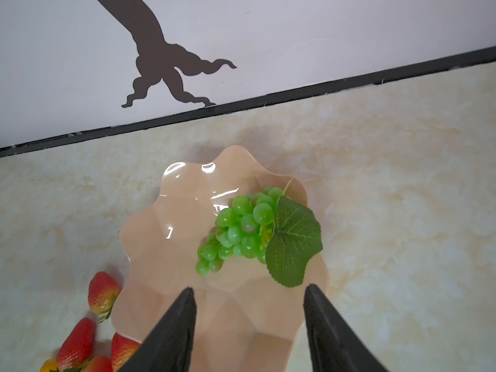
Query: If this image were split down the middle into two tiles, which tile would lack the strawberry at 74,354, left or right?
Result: right
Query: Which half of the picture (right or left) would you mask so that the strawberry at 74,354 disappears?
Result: left
